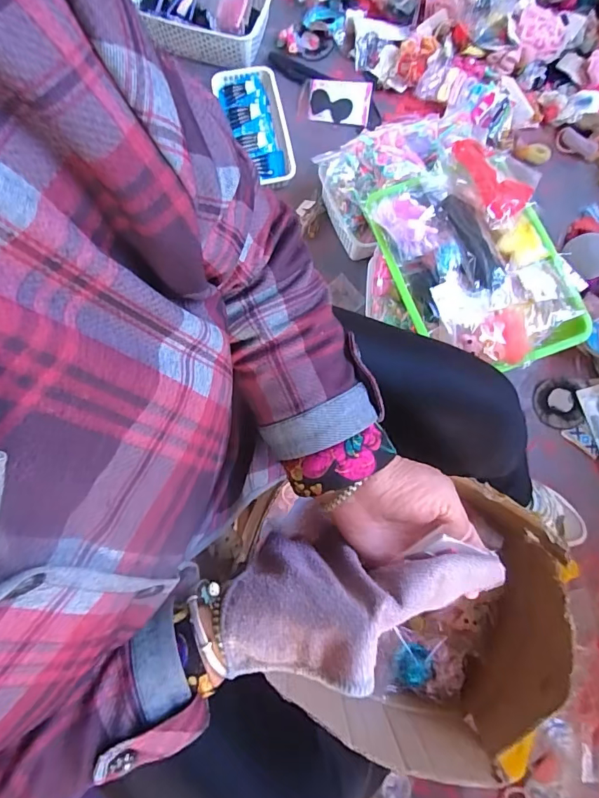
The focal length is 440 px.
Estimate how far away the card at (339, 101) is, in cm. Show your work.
Opposite edges: (306, 103), (370, 103)
Real size ~ 13.7 cm
Size in pixels = 370 - 306 = 64 px
Distance = focal length * real size / size in pixels = 440 * 13.7 / 64 = 94.2 cm
